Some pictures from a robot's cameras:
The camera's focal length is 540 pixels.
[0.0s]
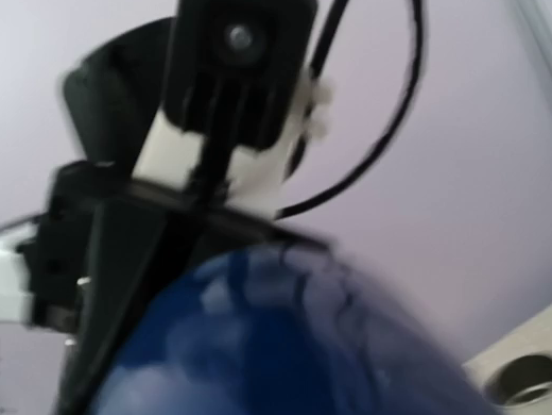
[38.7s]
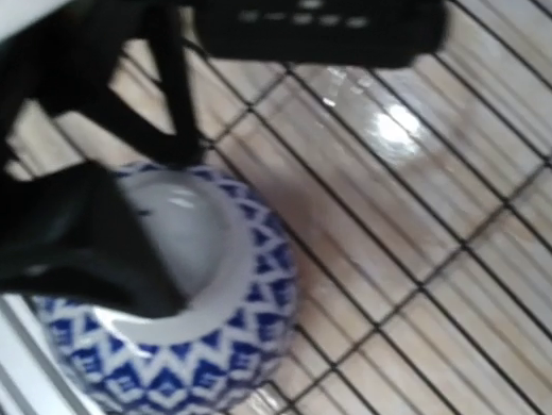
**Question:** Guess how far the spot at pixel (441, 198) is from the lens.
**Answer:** The z-distance from the camera to the spot at pixel (441, 198) is 25.2 centimeters.

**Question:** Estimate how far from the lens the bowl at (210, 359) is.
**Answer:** The z-distance from the camera to the bowl at (210, 359) is 18.8 centimeters.

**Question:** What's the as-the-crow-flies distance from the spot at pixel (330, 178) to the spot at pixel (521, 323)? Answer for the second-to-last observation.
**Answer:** The distance of the spot at pixel (330, 178) from the spot at pixel (521, 323) is about 36.8 centimeters.

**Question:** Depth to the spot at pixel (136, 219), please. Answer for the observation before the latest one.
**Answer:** From the lens, the spot at pixel (136, 219) is about 15.2 centimeters away.

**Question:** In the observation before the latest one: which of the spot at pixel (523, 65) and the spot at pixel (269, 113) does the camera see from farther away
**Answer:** Between the spot at pixel (523, 65) and the spot at pixel (269, 113), the object deeper in the scene is the spot at pixel (523, 65).

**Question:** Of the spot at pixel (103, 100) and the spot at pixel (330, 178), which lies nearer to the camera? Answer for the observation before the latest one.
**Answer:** Checking the spot at pixel (103, 100) against the spot at pixel (330, 178), the one with less depth is the spot at pixel (103, 100).

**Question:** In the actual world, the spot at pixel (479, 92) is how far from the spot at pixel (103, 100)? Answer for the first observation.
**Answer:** In the real scene, the spot at pixel (479, 92) and the spot at pixel (103, 100) are separated by 59.5 centimeters, point to point.

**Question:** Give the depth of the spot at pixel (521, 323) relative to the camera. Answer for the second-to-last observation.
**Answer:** By my estimate, the spot at pixel (521, 323) is 75.4 centimeters from the camera.

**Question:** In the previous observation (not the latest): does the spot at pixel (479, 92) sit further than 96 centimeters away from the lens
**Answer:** no

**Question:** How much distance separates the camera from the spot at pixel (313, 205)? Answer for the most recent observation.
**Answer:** From the lens, the spot at pixel (313, 205) is about 26.5 centimeters away.

